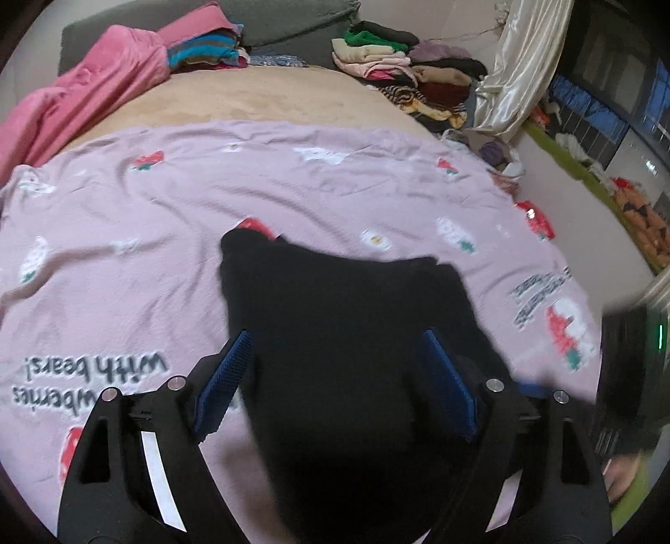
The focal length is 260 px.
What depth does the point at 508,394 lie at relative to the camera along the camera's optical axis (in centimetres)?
5.9

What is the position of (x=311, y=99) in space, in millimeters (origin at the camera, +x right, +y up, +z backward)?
(-76, 546, -715)

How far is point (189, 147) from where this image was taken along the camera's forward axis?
13.93 inches

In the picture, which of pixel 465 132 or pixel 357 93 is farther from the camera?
pixel 465 132

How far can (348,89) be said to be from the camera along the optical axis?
0.940 meters

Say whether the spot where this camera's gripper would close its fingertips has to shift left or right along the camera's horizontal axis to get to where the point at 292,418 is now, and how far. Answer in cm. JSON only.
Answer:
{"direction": "left", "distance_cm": 2.0}

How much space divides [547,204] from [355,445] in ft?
5.978

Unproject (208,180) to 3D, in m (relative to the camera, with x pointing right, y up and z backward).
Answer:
(-0.169, 0.115, -0.303)

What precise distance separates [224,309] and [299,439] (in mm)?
133

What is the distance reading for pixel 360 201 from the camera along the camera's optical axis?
13.50 inches

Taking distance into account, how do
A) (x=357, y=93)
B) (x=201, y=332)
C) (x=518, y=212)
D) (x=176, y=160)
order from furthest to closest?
1. (x=357, y=93)
2. (x=518, y=212)
3. (x=176, y=160)
4. (x=201, y=332)

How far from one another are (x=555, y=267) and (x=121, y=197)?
2.405ft

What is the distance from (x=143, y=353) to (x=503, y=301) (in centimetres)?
39.6

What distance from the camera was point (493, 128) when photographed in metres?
1.232

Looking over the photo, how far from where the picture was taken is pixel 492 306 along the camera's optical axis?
275mm

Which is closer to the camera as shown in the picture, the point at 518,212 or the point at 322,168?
the point at 322,168

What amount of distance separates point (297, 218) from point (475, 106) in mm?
1813

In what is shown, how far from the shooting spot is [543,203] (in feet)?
4.048

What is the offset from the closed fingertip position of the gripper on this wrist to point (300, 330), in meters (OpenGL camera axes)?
(-0.019, -0.002, -0.011)

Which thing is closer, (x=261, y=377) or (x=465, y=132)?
(x=261, y=377)

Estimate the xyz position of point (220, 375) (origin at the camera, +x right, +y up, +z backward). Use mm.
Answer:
(-38, -37, -76)

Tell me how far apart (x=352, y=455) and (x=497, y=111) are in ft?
6.027

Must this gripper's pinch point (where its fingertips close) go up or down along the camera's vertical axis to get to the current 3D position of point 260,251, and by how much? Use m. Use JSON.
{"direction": "up", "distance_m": 0.046}

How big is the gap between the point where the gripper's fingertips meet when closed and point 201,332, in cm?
12.1

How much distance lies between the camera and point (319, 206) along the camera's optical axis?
312mm

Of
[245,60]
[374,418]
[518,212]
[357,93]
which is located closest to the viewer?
[374,418]

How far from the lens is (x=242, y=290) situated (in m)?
0.173
